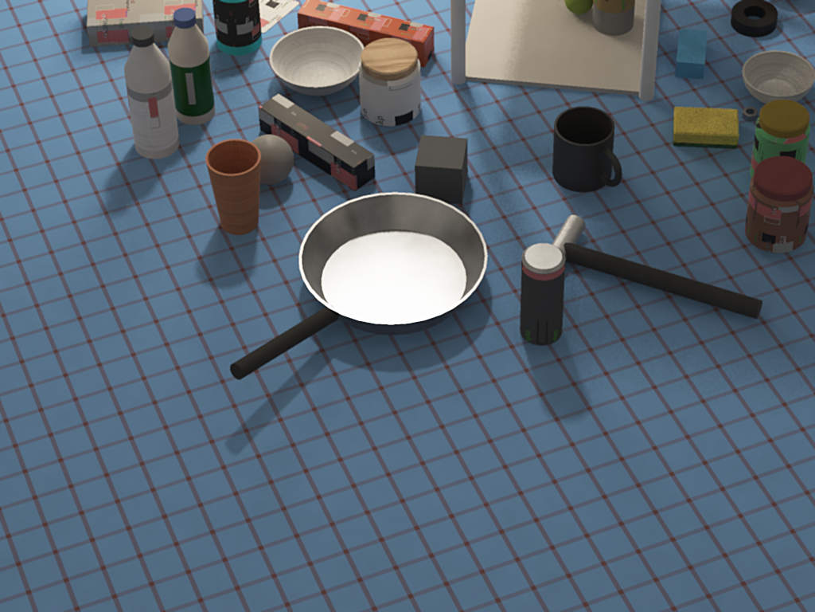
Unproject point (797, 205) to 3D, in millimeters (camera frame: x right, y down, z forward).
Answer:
(496, -127, 2774)

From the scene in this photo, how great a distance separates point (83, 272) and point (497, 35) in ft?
2.378

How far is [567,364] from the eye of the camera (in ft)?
8.877

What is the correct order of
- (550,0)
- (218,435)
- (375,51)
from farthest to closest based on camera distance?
(550,0) → (375,51) → (218,435)

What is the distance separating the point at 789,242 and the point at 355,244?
0.563 metres

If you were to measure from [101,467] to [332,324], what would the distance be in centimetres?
35.5

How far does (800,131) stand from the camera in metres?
2.843

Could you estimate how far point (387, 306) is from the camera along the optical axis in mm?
2777

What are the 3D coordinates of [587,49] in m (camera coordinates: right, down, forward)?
(0.258, -0.367, 3.128)

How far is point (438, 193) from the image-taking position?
2.905m

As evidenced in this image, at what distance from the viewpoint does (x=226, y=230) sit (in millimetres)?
2883

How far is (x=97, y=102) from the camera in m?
3.078

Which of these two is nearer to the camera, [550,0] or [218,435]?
[218,435]

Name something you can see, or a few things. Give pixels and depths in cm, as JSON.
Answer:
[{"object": "pan", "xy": [383, 269], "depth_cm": 282.4}, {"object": "jar", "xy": [779, 205], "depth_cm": 277.2}]

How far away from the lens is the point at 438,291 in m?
2.795

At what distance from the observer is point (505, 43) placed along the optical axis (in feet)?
10.304

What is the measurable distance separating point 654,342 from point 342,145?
1.700 feet

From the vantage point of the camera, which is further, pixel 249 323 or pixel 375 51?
pixel 375 51
